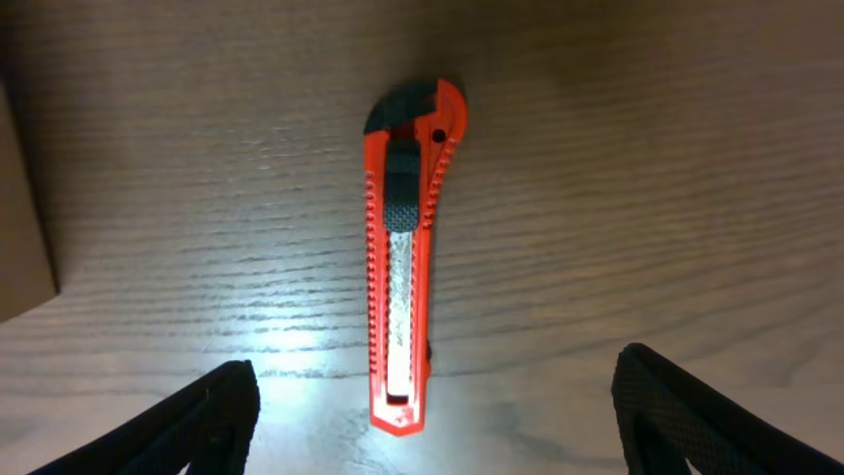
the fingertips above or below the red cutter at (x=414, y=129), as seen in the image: below
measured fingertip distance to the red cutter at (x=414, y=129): 9.5 cm
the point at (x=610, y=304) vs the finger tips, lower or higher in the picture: higher
